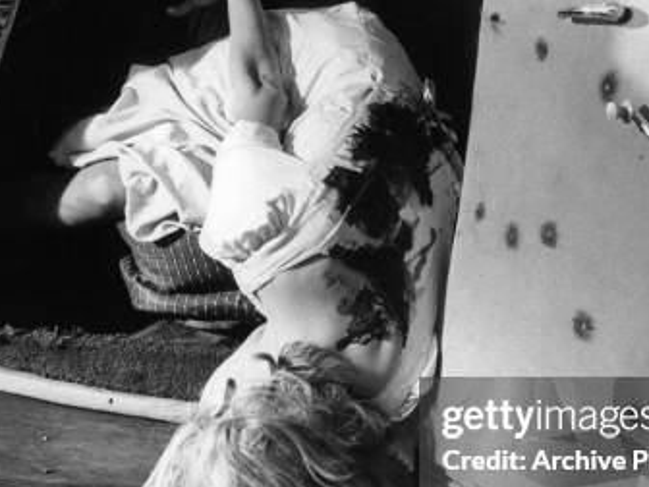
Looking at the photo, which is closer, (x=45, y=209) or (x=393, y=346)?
(x=393, y=346)

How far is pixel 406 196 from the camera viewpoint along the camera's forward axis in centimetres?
157

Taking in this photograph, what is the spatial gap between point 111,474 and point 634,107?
2.72ft

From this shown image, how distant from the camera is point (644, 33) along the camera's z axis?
1420mm

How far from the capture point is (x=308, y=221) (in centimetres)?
153

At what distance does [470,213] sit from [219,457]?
0.45 m

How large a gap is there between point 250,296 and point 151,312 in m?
0.26

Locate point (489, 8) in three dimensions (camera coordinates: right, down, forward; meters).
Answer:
(0.22, -0.31, 1.58)

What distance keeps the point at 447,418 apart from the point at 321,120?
16.6 inches

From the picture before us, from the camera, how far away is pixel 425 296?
155 centimetres

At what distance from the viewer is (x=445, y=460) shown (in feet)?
5.02

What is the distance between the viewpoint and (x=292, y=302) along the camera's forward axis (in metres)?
1.53

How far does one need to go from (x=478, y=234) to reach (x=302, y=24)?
1.38ft

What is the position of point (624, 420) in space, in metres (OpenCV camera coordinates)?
(0.36, 0.21, 1.46)

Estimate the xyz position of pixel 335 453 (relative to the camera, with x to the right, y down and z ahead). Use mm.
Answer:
(13, 257, 1465)

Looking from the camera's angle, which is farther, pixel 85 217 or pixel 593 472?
pixel 85 217

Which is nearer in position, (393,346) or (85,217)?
(393,346)

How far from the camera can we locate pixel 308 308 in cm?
153

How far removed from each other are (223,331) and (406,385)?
0.32m

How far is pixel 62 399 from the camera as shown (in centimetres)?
171

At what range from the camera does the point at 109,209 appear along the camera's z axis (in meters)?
1.79
